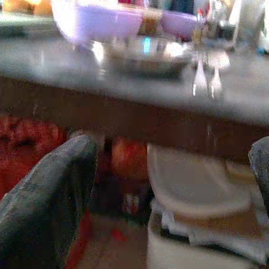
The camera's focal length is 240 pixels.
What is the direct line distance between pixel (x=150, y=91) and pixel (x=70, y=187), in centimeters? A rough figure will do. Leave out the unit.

20

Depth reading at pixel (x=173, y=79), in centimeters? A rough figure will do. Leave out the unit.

30

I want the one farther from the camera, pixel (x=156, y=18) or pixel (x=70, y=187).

pixel (x=156, y=18)

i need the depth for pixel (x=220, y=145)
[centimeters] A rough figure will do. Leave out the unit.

26

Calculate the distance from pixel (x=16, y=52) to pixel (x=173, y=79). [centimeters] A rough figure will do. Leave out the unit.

23

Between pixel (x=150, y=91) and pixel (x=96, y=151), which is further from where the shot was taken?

pixel (x=150, y=91)

